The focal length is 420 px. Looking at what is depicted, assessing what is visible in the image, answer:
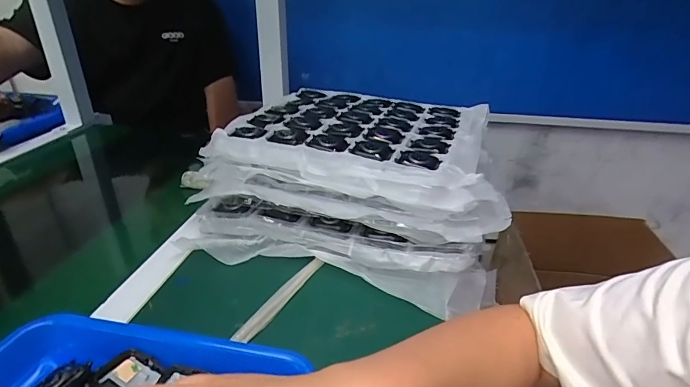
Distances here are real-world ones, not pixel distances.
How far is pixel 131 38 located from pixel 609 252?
1.259 m

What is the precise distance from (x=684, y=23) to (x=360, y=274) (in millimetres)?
719

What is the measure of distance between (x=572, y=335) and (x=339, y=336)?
7.71 inches

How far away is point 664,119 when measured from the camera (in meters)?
0.885

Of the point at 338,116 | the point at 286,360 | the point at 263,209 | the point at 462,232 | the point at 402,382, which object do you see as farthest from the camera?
the point at 338,116

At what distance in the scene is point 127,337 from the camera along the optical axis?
0.335 meters

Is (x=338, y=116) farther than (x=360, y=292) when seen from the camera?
Yes

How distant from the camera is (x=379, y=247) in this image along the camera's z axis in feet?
1.498

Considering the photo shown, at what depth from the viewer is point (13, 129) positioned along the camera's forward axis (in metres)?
0.753

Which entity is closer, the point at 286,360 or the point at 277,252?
the point at 286,360

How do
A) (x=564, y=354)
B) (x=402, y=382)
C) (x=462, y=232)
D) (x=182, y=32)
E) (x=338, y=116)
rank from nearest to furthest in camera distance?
(x=402, y=382) → (x=564, y=354) → (x=462, y=232) → (x=338, y=116) → (x=182, y=32)

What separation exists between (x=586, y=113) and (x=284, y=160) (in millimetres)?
731

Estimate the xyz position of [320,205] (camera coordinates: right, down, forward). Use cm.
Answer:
(-2.6, 1.3, 46.4)

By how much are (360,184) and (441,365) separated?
0.724ft

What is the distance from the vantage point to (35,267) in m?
1.590

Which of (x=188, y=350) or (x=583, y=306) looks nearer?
(x=583, y=306)

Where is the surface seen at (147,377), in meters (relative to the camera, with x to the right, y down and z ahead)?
(-0.150, 0.140, 0.320)

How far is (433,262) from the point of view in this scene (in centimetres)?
42.9

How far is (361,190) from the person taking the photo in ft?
1.478

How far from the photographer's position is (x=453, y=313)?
1.332 ft

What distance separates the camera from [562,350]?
11.28 inches

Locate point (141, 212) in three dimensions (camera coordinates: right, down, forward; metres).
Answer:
(-0.557, 0.053, 1.154)

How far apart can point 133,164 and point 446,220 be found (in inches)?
41.74
